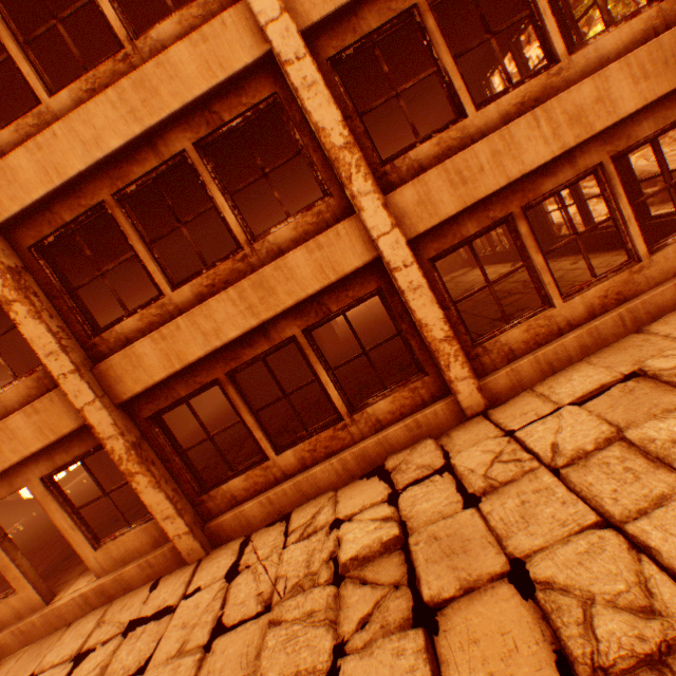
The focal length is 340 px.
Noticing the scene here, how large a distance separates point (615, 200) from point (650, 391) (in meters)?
2.83

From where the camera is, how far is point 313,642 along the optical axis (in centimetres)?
302

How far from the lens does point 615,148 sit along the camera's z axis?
4.73 meters

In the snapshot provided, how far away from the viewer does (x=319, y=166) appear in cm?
476

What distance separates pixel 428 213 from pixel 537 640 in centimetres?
451

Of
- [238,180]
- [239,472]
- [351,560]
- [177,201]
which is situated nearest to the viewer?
[351,560]

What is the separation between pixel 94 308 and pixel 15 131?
8.04m

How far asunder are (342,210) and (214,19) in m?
2.86

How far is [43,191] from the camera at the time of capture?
469 centimetres

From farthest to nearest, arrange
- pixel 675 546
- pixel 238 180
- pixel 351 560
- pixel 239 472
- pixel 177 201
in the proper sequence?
pixel 238 180, pixel 177 201, pixel 239 472, pixel 351 560, pixel 675 546

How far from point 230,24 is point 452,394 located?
5.93 metres

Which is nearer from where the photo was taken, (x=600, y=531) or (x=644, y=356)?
(x=600, y=531)

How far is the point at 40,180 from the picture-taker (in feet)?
15.3

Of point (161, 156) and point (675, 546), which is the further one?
point (161, 156)

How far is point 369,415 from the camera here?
5.35 metres

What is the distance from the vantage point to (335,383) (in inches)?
210

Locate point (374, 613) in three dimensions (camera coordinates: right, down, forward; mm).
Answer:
(333, 2514, 3088)

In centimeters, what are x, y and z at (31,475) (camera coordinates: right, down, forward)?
(-500, 225, 551)

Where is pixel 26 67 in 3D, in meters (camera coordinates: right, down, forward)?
(-4.19, -3.65, 4.55)

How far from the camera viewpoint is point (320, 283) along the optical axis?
16.1ft

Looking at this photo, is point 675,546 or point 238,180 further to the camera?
point 238,180

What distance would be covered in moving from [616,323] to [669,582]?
12.9 feet

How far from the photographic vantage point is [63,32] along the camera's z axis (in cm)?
456
